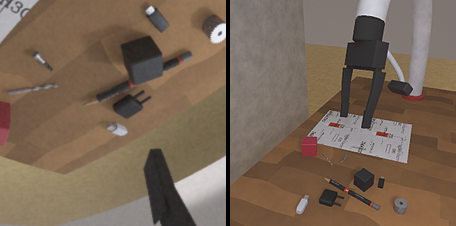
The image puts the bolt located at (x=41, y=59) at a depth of 197 millimeters.
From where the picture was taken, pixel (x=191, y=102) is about 354 millimeters away.
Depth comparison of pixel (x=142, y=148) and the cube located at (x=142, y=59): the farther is pixel (x=142, y=148).
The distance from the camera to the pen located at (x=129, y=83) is 258 millimeters.
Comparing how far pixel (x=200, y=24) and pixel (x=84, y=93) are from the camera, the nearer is pixel (x=200, y=24).
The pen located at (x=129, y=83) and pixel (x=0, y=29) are 152 millimeters apart.
